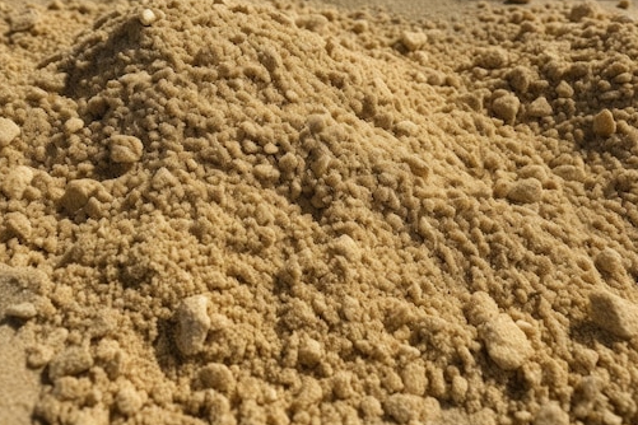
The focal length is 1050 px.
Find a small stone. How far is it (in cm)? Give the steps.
Position in the image: (192, 325)
Edge pixels: (187, 355), (196, 295)
Apparent size = √((196 − 187)² + (355 − 295)²) = 61 px
Physical size ≈ 2.8 cm
Depth = focal length × physical size / apparent size = 1050 × 2.8 / 61 = 48.2 cm
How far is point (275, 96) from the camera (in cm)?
56.8
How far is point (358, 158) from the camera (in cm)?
54.4
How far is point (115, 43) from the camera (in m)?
0.597
